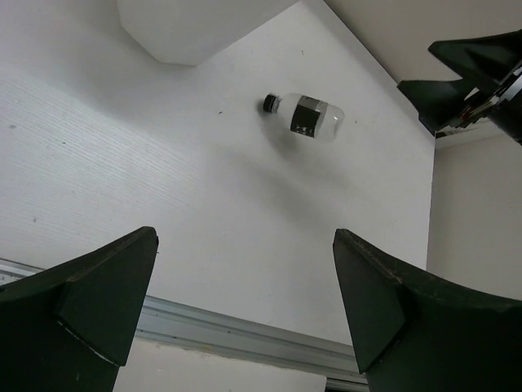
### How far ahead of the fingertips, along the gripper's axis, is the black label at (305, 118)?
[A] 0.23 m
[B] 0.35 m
B

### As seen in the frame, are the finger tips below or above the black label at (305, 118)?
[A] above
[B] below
B

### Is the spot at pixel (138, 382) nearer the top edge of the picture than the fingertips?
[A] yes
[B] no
B

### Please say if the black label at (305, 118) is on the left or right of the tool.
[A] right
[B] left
A

